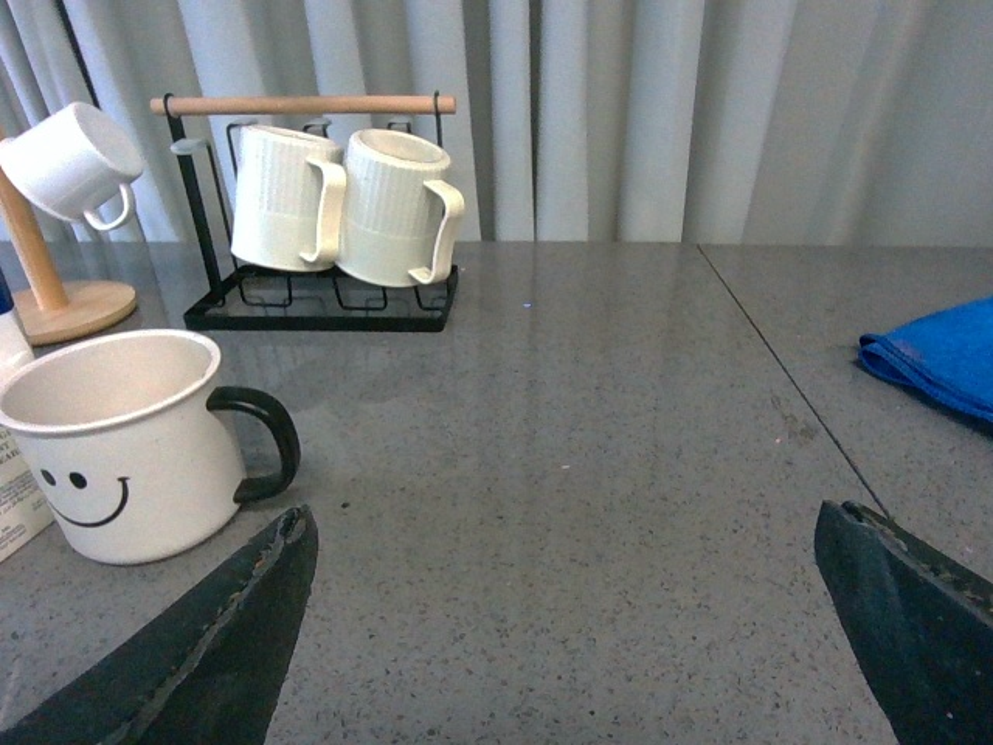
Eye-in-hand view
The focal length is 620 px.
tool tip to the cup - 22 centimeters.
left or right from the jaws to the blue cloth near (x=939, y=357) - Right.
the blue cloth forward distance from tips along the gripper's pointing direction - 29 centimeters.
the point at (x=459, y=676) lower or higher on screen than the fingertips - Lower.
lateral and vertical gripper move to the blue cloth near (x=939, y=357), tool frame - 29 centimeters to the right and 12 centimeters down.
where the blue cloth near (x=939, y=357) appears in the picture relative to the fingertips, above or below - Above.
